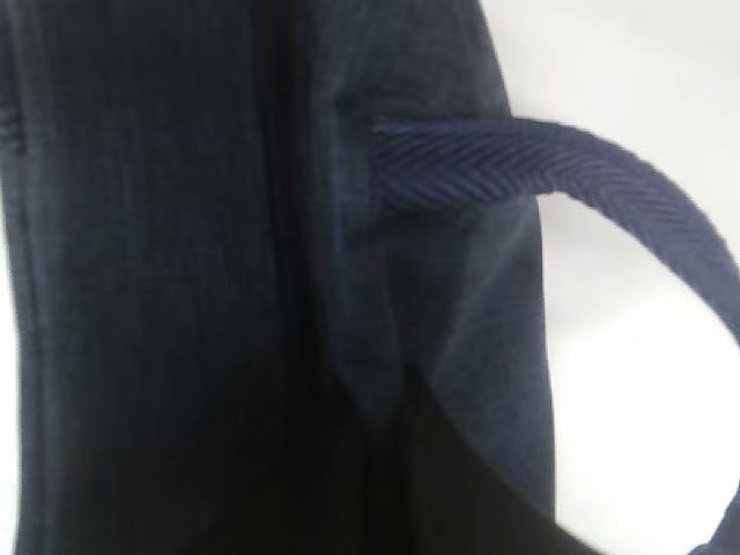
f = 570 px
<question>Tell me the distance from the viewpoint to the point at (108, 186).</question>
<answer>11.1 cm</answer>
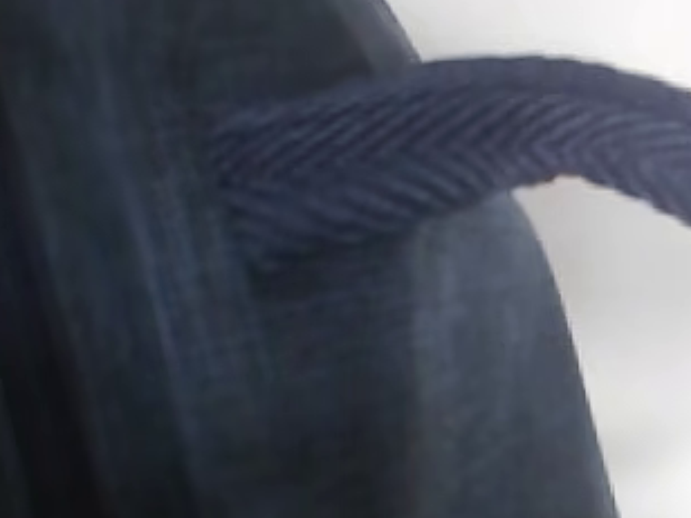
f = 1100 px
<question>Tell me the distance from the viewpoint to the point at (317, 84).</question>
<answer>11.2 cm</answer>
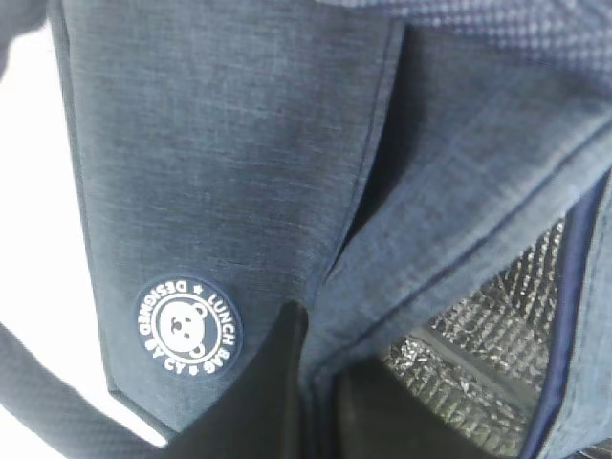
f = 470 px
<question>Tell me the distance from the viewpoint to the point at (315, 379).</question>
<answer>8.5 cm</answer>
